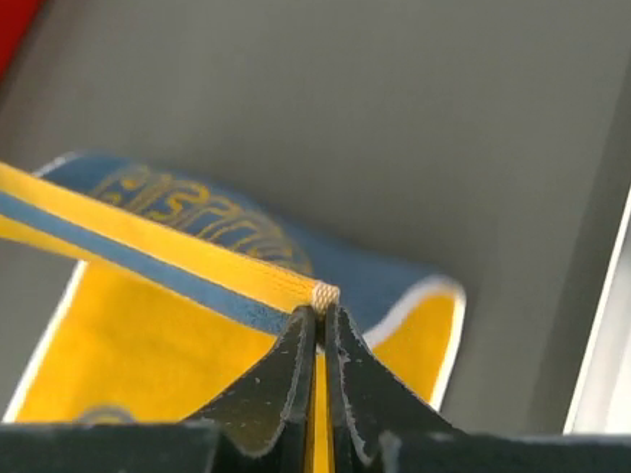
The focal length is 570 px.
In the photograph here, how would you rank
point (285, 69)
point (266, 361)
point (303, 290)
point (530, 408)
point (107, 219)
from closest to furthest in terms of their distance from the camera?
1. point (266, 361)
2. point (303, 290)
3. point (107, 219)
4. point (530, 408)
5. point (285, 69)

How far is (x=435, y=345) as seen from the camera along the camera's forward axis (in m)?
0.29

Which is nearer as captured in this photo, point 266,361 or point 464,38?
point 266,361

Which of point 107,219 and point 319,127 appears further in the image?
point 319,127

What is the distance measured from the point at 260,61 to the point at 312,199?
4.50 inches

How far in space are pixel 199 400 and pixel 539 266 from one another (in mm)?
201

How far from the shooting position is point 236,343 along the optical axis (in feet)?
1.06

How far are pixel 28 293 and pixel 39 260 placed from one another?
2.4 centimetres

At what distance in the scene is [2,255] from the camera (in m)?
0.42

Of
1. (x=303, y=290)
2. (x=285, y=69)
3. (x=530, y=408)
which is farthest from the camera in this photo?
(x=285, y=69)

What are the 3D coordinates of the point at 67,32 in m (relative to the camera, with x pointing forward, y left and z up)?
(0.469, 0.203, 0.167)

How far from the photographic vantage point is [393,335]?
29.9cm

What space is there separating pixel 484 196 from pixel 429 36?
0.375ft

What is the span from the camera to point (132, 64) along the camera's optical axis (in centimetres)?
43.4

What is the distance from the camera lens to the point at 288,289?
151 mm

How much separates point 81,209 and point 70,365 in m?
0.19

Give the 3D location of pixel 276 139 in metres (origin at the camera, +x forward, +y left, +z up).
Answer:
(0.372, 0.025, 0.064)

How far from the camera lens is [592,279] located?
284 mm

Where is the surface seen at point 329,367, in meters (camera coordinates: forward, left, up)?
(0.103, -0.003, -0.024)

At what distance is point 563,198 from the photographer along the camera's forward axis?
30.0cm

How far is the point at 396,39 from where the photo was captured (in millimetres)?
364

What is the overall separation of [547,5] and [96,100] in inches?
12.79

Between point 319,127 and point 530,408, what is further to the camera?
point 319,127
